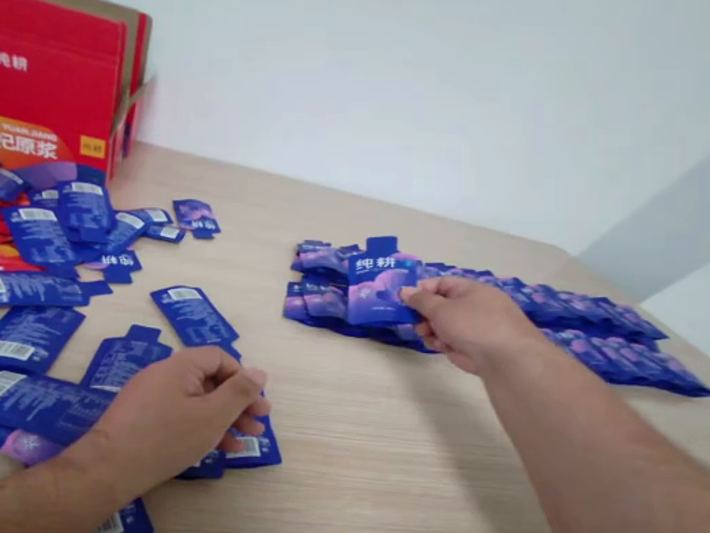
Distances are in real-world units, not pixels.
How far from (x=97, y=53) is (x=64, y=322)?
377mm

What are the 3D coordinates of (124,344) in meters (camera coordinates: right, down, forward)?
(-0.211, 0.092, 0.347)

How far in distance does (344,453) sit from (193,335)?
0.669ft

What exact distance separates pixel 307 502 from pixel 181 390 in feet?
0.550

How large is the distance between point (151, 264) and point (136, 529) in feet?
1.281

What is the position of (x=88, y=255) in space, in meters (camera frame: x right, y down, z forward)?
(-0.305, -0.025, 0.444)

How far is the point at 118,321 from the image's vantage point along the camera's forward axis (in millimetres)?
378

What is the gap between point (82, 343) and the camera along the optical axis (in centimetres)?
33.0

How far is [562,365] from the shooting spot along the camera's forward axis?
333 mm

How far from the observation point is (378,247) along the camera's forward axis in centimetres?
48.1

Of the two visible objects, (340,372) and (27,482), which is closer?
(27,482)

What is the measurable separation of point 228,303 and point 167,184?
459mm

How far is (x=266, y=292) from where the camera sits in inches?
21.33

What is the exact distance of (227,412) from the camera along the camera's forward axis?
21.9 cm

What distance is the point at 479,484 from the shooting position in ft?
1.267

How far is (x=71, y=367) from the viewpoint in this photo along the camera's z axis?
30.1cm

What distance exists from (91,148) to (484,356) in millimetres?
541

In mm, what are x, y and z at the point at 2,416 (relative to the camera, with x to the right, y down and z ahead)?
(-238, 132, 222)

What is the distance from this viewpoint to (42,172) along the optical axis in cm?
50.7
